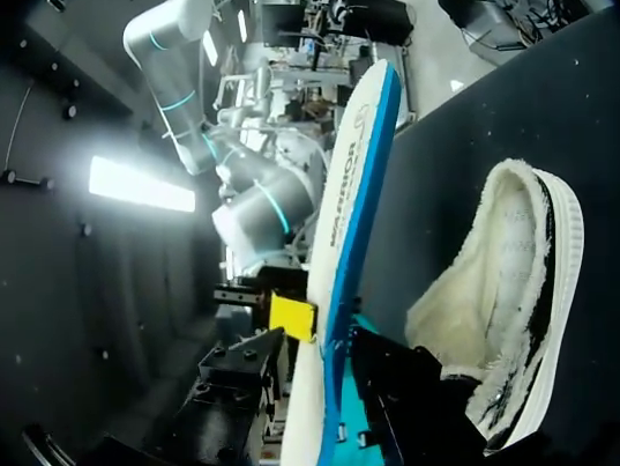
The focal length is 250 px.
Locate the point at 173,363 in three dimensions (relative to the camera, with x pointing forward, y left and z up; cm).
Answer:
(317.9, 230.1, -213.6)

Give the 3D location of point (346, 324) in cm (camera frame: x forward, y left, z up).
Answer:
(8.3, -1.3, -3.3)

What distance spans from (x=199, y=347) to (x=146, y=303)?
169.8cm

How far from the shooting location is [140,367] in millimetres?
2323

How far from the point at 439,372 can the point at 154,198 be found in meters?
2.70

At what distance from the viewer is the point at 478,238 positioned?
144 millimetres

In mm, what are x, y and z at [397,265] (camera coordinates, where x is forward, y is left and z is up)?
(395, -149, -54)

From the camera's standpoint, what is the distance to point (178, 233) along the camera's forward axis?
364.7cm

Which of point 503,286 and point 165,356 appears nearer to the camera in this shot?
point 503,286

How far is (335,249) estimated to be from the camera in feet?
0.36

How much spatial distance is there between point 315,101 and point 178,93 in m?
3.28

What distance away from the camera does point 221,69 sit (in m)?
3.72

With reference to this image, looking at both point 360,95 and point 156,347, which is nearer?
point 360,95

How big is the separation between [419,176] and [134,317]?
3.38 metres

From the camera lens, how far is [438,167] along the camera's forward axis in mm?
275

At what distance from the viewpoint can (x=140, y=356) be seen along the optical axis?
237.9 centimetres

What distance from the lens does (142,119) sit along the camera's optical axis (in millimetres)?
2231

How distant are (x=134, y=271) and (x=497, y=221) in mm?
3349

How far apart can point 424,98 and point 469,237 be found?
1.69m

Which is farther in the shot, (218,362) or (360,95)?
(360,95)

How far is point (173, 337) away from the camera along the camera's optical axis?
11.145 feet

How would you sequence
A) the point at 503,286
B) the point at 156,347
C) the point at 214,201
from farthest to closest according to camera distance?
1. the point at 214,201
2. the point at 156,347
3. the point at 503,286

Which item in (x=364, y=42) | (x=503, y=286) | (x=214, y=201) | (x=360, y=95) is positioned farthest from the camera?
(x=214, y=201)
